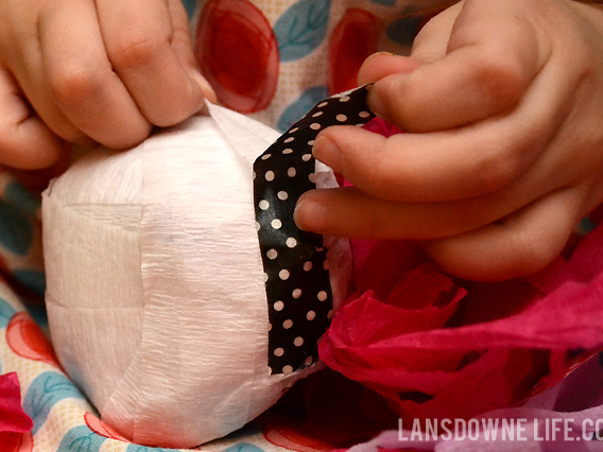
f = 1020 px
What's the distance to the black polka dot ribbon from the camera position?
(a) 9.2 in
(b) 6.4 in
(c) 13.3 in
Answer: (a) 9.2 in
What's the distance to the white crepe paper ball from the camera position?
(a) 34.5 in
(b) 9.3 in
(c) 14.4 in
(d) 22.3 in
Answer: (b) 9.3 in
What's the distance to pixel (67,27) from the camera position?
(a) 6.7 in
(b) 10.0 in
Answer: (b) 10.0 in
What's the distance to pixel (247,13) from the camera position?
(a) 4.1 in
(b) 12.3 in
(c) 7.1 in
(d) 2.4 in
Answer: (b) 12.3 in
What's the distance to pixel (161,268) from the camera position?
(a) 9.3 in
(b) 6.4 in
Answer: (a) 9.3 in
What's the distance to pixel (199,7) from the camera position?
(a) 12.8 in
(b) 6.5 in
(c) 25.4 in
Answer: (a) 12.8 in
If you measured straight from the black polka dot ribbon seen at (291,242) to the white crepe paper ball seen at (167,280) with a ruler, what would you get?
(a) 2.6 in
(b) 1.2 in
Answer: (b) 1.2 in
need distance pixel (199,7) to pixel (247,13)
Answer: 0.8 in
